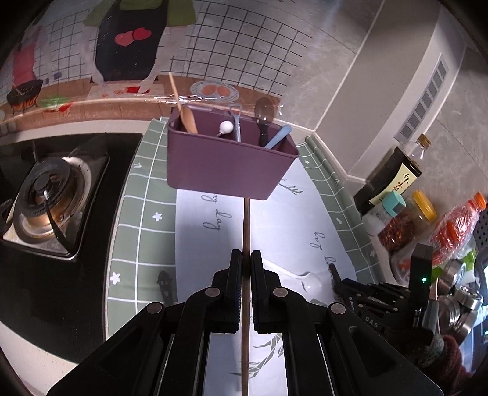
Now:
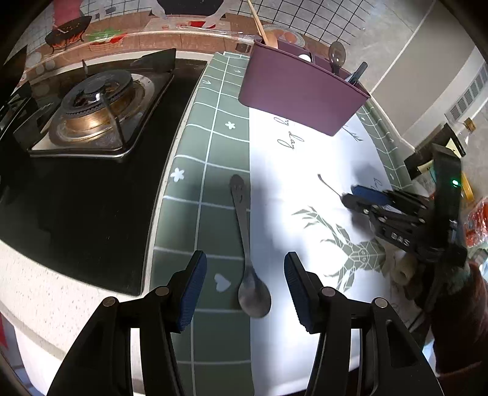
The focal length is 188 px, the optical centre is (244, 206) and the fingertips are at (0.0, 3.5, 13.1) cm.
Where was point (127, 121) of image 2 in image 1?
[72, 221]
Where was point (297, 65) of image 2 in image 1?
[213, 146]
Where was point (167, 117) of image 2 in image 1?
[103, 214]
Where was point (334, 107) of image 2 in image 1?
[261, 174]
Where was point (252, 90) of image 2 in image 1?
[175, 175]
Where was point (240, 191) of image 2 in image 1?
[167, 286]
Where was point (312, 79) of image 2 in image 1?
[231, 155]
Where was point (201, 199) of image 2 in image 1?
[136, 297]
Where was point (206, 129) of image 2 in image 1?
[134, 226]
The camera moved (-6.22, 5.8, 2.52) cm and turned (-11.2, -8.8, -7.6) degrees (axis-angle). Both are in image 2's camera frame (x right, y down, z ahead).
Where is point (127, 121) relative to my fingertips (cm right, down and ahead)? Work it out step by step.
Same point in image 1: (72, 221)
Lens distortion: too large to triangulate
Depth ≈ 17.9 cm
Right of the camera ≈ -14.3 cm
Down from the camera ≈ -10.3 cm
Offset = (right, down, depth) - fingertips = (-14.3, -10.3, 17.9) - (0.0, 3.5, 13.1) = (-14.3, -13.8, 4.8) cm
Between the fingers? no
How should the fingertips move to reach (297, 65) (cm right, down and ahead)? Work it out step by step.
Same point in image 1: (213, 146)
Lens distortion: too large to triangulate
Depth ≈ 18.6 cm
Right of the camera ≈ 6.8 cm
Down from the camera ≈ -18.2 cm
Offset = (right, down, depth) - fingertips = (6.8, -18.2, 18.6) - (0.0, 3.5, 13.1) = (6.8, -21.7, 5.5) cm
Between the fingers? no
